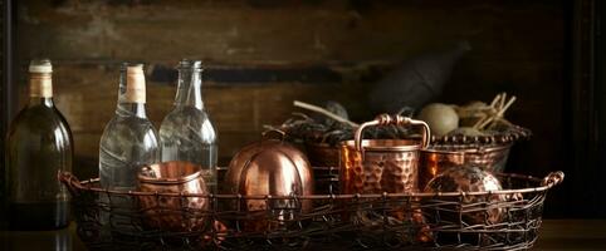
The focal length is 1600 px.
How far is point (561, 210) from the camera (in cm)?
351.9
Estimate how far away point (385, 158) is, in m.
2.537
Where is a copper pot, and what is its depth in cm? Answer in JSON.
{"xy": [384, 173], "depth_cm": 254.0}
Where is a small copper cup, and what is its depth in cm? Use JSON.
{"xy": [174, 205], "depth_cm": 249.6}
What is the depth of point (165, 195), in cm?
248.6
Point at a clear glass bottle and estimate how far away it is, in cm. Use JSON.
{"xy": [38, 158], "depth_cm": 296.1}
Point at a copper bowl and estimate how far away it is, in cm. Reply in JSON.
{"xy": [462, 158], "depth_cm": 267.4}
